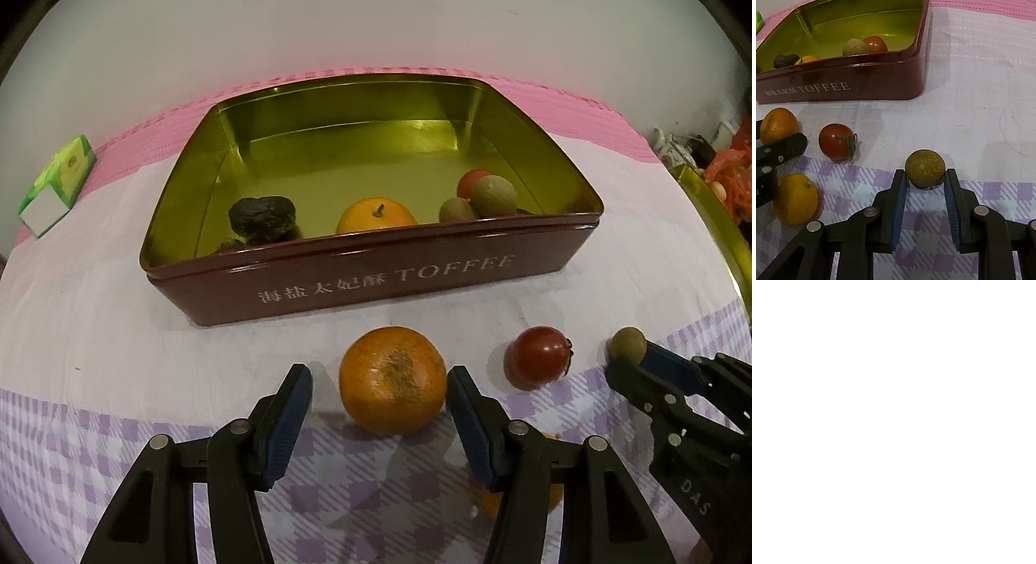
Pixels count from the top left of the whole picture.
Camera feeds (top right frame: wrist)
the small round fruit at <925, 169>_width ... 2.6cm
